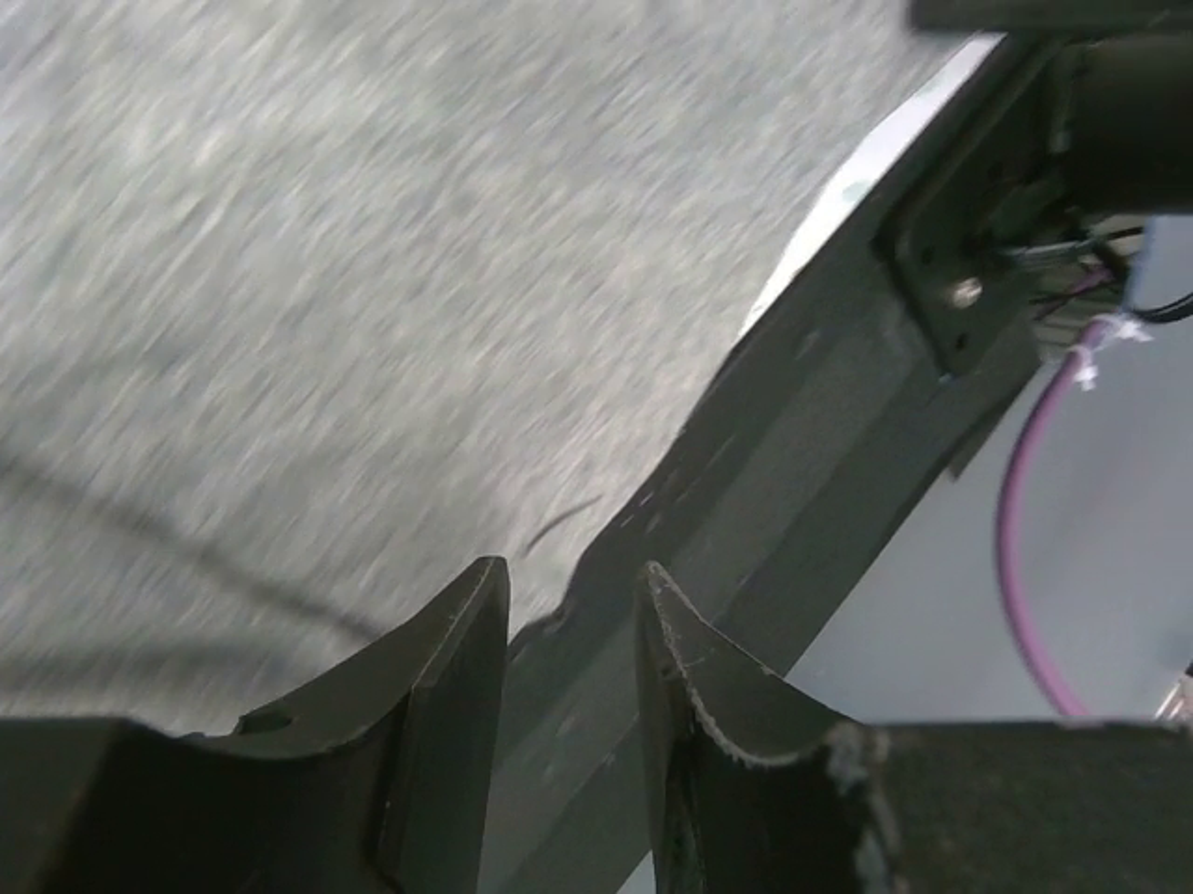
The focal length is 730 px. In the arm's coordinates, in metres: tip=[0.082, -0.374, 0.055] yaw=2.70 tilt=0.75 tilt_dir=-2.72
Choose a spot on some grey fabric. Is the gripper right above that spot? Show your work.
Grey fabric: at (379, 280)
Going straight down, the gripper lands at: (490, 511)
Error right in the image ≈ -0.023 m
Error up in the image ≈ 0.056 m
Image right, in the arm's axes = (cos(yaw), sin(yaw)) = (cos(2.70), sin(2.70)) = (-0.904, 0.427)
Image up, in the arm's axes = (-sin(yaw), cos(yaw)) = (-0.427, -0.904)
Move = error right · image right + error up · image up = -0.023 · (-0.904, 0.427) + 0.056 · (-0.427, -0.904) = (-0.003, -0.060) m
New position = tip + move = (0.082, -0.374) + (-0.003, -0.060) = (0.079, -0.434) m
Length of the move = √((-0.003)² + (-0.060)²) = 0.060 m
Lined up (within 0.02 m)? 0.060 ≥ 0.02, so no
